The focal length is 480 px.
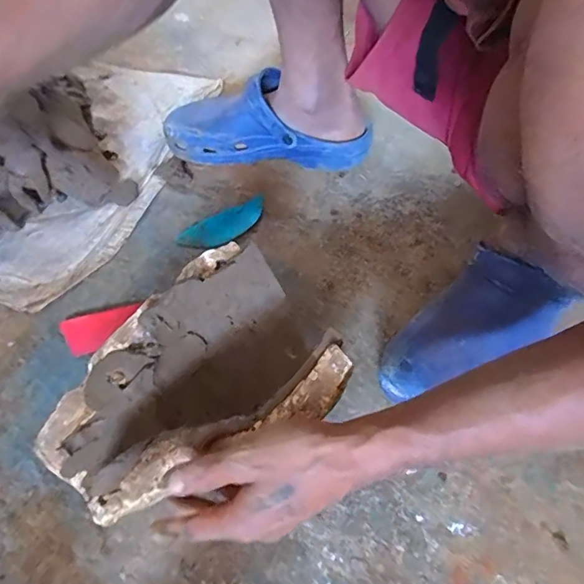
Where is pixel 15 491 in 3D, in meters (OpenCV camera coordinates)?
(-0.242, 0.174, 0.416)

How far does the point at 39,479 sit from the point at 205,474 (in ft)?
0.66

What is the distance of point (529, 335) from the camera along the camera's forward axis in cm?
44.8

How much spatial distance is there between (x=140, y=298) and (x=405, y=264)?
30.3cm

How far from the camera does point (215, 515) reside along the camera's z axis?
32.3cm

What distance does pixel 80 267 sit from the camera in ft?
1.81

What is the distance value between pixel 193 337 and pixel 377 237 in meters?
0.26

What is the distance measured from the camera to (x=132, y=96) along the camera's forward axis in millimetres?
728

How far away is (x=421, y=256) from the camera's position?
55.6 cm

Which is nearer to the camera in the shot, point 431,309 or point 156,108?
point 431,309

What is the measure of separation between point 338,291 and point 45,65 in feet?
1.12

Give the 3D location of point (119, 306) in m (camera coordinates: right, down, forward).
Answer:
(-0.189, 0.015, 0.524)

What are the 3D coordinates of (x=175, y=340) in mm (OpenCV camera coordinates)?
(-105, 44, 429)

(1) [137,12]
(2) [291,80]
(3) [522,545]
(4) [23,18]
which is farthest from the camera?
(2) [291,80]

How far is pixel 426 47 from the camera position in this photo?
0.42 m

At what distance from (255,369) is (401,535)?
208mm

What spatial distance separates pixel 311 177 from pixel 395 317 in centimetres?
23.4

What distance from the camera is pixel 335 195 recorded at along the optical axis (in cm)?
61.6

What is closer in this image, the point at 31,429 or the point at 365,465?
the point at 365,465

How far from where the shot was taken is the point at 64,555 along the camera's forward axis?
1.275 feet

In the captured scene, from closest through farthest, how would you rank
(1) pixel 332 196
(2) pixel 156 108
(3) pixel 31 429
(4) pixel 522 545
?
1. (4) pixel 522 545
2. (3) pixel 31 429
3. (1) pixel 332 196
4. (2) pixel 156 108

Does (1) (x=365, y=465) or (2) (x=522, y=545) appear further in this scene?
(2) (x=522, y=545)

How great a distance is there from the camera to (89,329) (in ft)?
1.66
